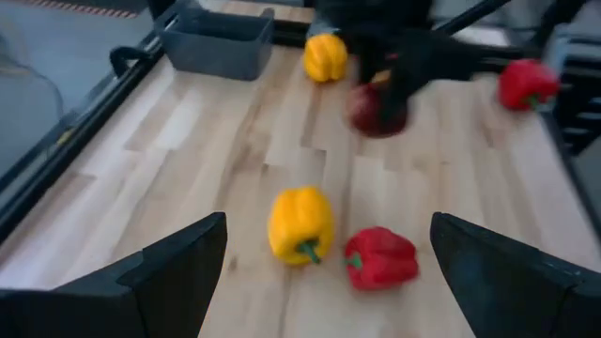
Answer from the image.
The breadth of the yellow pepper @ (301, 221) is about 2.8 inches.
